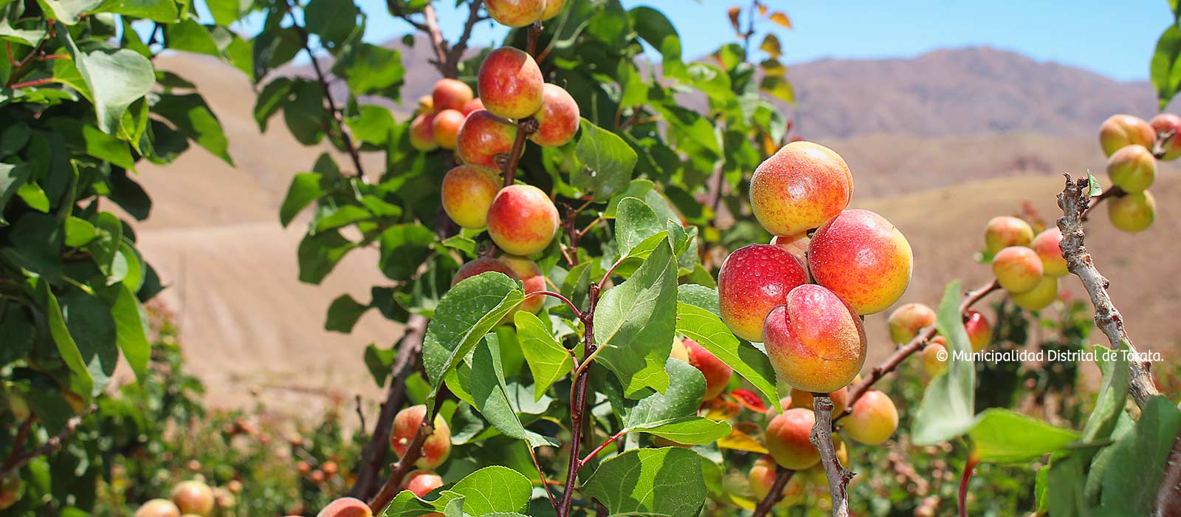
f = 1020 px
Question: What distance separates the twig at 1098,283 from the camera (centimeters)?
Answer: 49.6 cm.

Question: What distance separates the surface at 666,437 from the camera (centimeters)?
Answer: 58.7 cm.

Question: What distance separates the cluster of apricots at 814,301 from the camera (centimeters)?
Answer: 48.8 cm.

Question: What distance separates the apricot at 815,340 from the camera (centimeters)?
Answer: 47.9 cm.

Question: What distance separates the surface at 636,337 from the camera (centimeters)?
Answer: 50.8 cm.

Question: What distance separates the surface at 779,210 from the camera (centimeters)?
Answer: 52.9 cm.

